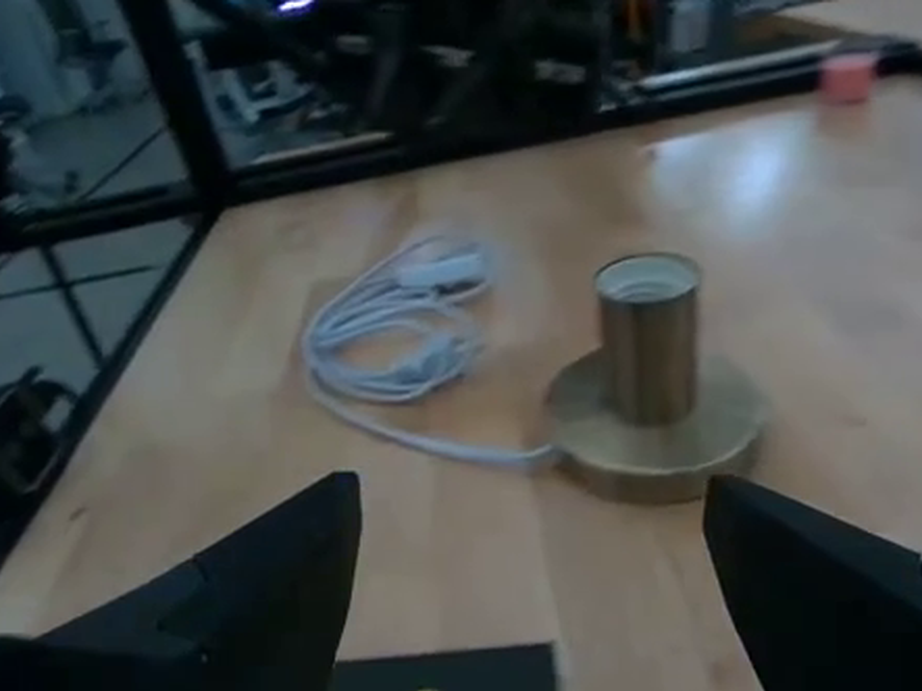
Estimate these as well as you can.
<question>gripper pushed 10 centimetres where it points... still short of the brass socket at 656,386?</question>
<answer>Yes.</answer>
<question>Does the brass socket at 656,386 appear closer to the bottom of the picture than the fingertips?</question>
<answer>No.</answer>
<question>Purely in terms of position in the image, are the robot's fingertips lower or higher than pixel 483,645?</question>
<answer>The robot's fingertips are higher in the image.</answer>
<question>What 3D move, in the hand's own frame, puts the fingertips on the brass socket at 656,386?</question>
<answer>Using the gripper's own axes, the move from the fingertips to the brass socket at 656,386 is 6.5 centimetres right, 4.5 centimetres down and 16.4 centimetres forward.</answer>
